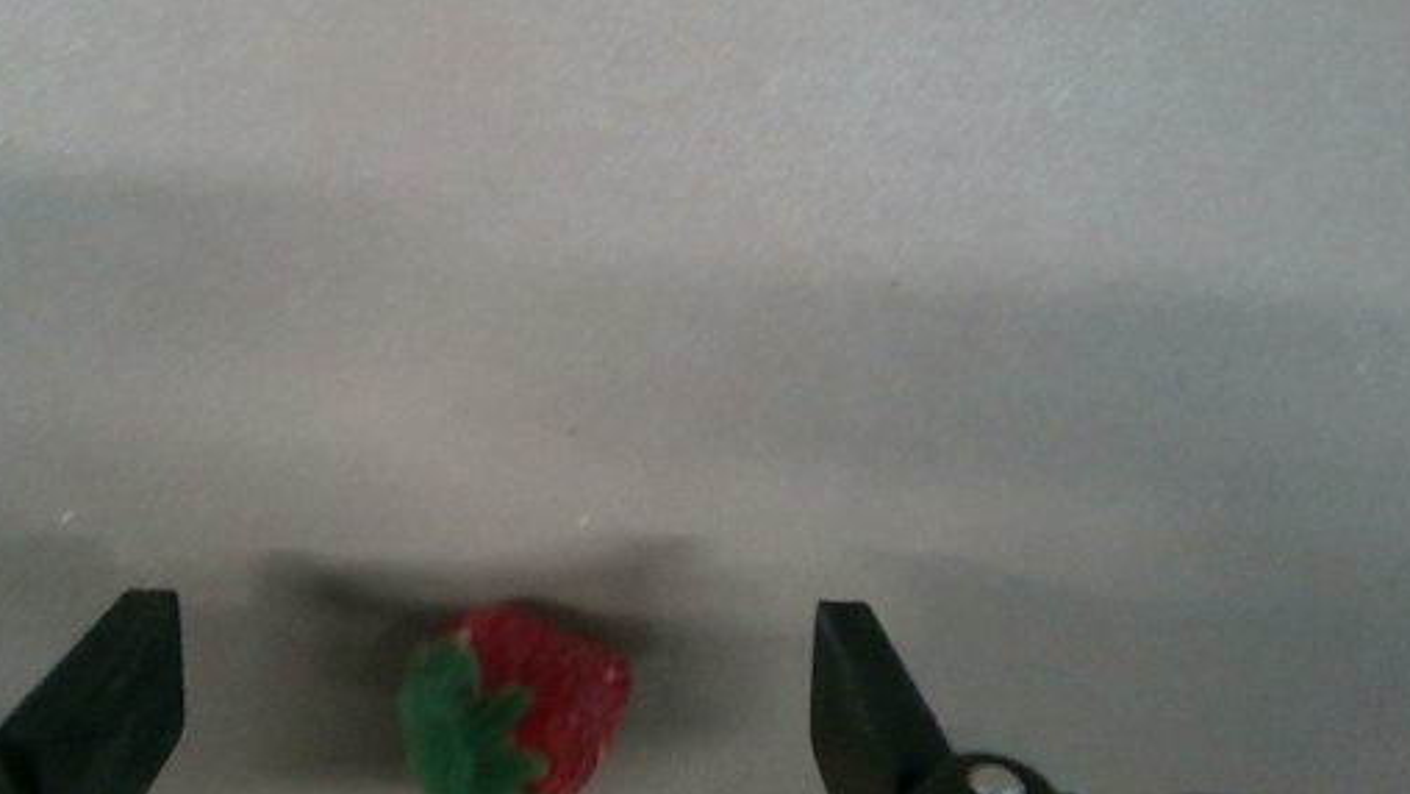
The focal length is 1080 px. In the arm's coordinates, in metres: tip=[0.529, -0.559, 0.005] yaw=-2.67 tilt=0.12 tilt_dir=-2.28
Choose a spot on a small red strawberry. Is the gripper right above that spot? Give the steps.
Small red strawberry: pixel (512, 706)
Where the gripper would land: (499, 660)
Error right in the picture ≈ 0.001 m
Error up in the picture ≈ -0.002 m
Picture right, in the arm's axes = (cos(yaw), sin(yaw)) = (cos(-2.67), sin(-2.67)) = (-0.891, -0.454)
Picture up, in the arm's axes = (-sin(yaw), cos(yaw)) = (0.454, -0.891)
Move = error right * picture right + error up * picture up = 0.001 * (-0.891, -0.454) + (-0.002) * (0.454, -0.891) = (-0.002, 0.001) m
Target = tip + move = (0.529, -0.559) + (-0.002, 0.001) = (0.527, -0.558) m
Distance to move = sqrt((-0.002)^2 + 0.001^2) = 0.002 m
Lined up (within 0.02 m)? 0.002 < 0.02, so yes
